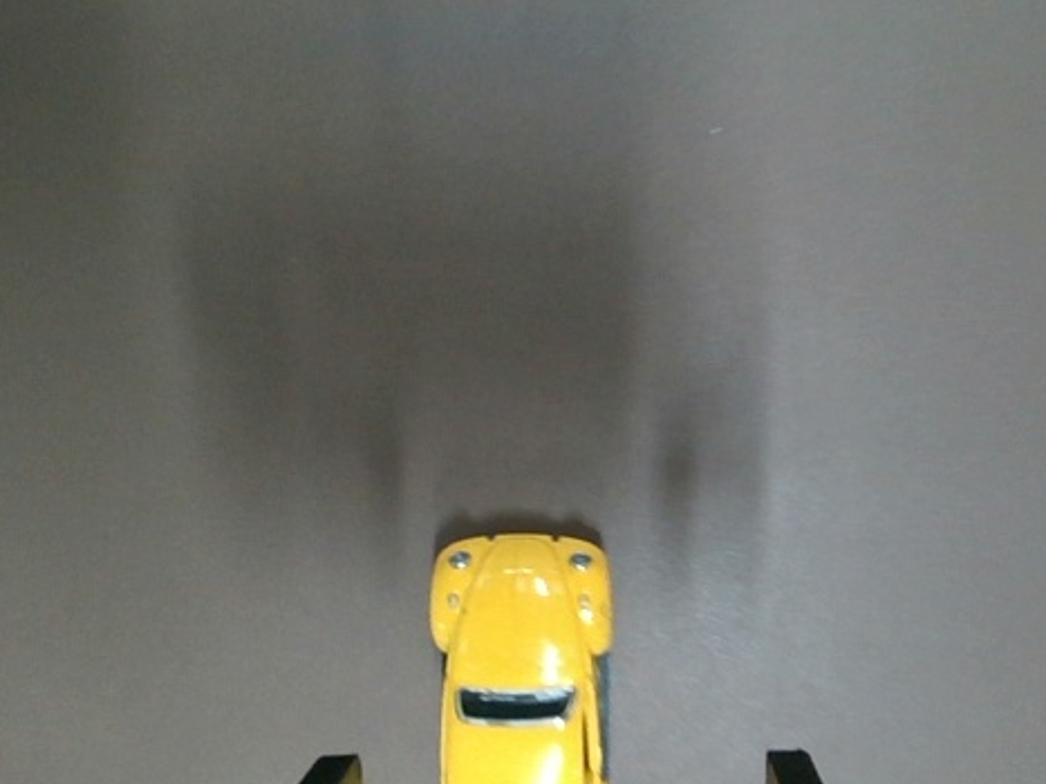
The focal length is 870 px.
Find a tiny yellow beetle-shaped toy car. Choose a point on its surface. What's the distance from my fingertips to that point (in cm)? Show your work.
Where the fingertips would meet: at (566, 778), depth ≈ 16.4 cm
Tiny yellow beetle-shaped toy car: at (518, 751), depth ≈ 19.7 cm
Ahead = object depth - fingertip depth = 19.7 - 16.4 = 3.3 cm
Right of the fingertips ≈ -1.3 cm
Down from the fingertips ≈ 0.6 cm
Distance = √(ahead² + right² + down²) = √(3.3² + (-1.3)² + 0.6²) = 3.6 cm
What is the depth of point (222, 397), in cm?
22.4
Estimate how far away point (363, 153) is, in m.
0.22
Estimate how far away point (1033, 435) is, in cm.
22.8
